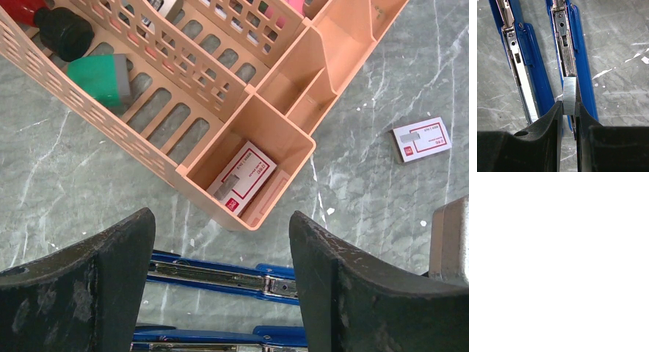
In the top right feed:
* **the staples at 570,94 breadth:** 1.3 cm
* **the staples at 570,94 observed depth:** 14.8 cm
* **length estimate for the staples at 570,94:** 3.7 cm
